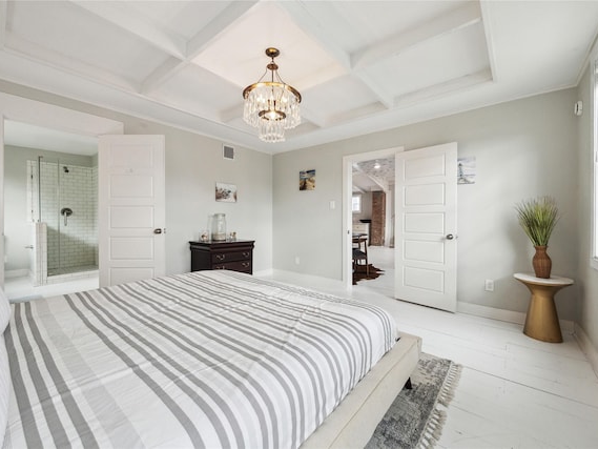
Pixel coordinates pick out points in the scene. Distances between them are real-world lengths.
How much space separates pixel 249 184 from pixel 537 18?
13.1 ft

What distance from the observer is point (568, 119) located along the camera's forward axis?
264 centimetres

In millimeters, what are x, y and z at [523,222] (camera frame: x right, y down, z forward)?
(2259, -22, 2698)

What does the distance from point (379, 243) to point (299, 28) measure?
10.2m

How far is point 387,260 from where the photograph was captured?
736 cm

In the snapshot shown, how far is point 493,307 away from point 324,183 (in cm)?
285

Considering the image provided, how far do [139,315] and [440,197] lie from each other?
3.27m

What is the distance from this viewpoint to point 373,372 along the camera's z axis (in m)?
1.25

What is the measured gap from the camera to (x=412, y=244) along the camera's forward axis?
140 inches

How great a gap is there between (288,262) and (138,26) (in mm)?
3885

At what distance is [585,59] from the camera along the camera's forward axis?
86.7 inches

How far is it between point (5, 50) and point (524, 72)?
171 inches

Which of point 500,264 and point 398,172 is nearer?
point 500,264

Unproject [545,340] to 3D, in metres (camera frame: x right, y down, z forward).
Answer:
(2.22, 1.04, 2.41)

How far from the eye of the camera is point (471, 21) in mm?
1838

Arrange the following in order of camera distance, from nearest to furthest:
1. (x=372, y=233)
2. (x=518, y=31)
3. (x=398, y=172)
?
(x=518, y=31) → (x=398, y=172) → (x=372, y=233)

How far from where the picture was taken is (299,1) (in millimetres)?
1721

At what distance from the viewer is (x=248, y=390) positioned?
79cm

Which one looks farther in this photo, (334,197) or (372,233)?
(372,233)

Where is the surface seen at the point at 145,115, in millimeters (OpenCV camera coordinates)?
(-1940, -1384, 3410)

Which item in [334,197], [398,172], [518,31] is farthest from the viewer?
[334,197]

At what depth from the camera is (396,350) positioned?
1468mm
